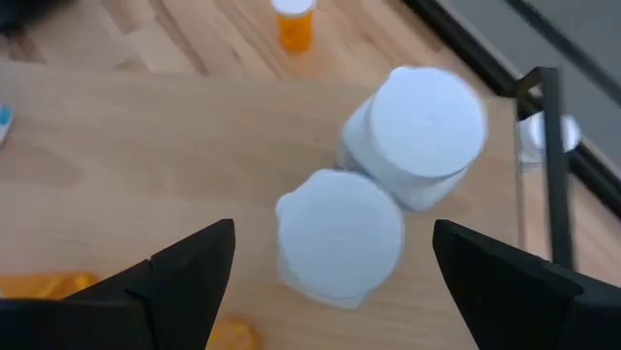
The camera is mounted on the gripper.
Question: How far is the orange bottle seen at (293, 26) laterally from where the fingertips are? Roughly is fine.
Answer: From here, 1 inch left.

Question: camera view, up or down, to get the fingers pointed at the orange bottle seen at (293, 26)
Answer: It's up.

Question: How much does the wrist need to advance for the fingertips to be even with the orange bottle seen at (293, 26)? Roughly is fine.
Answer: About 10 inches, forward only.

